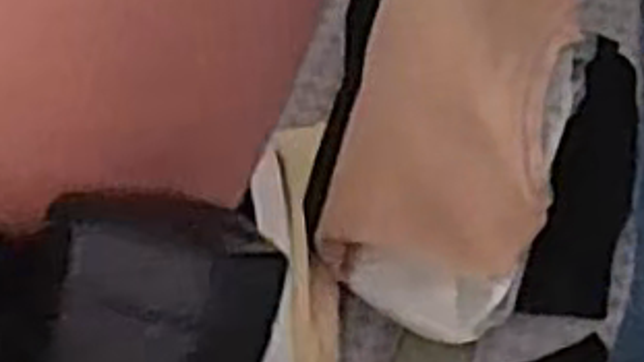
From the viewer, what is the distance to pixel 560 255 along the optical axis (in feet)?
3.284

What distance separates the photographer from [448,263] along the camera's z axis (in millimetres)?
986

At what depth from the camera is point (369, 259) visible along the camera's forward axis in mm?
997

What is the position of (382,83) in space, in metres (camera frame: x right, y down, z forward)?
(0.046, -0.074, 0.987)

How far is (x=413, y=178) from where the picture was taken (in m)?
0.976

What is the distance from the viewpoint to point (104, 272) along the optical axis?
195 millimetres

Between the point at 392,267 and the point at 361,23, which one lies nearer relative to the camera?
the point at 392,267

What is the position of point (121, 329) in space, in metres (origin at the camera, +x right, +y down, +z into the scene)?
(-0.029, 0.022, 0.195)

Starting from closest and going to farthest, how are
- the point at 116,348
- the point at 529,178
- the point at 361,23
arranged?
the point at 116,348
the point at 529,178
the point at 361,23

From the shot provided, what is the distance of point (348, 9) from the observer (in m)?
1.125

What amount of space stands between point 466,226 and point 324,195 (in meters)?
0.115

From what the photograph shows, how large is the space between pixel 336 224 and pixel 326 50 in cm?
21.7

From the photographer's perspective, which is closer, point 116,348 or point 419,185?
point 116,348

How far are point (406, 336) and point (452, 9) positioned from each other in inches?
10.40

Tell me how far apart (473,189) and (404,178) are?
5.2 cm

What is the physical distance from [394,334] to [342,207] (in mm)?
119

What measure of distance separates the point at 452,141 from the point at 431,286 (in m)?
0.113

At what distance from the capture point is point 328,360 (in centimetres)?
100.7

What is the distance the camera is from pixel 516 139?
3.185ft

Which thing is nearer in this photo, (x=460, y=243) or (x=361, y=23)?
(x=460, y=243)

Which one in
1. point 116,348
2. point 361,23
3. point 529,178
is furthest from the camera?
point 361,23

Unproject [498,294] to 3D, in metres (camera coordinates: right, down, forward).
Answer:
(0.135, 0.087, 0.991)

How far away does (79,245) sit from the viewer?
0.195 m
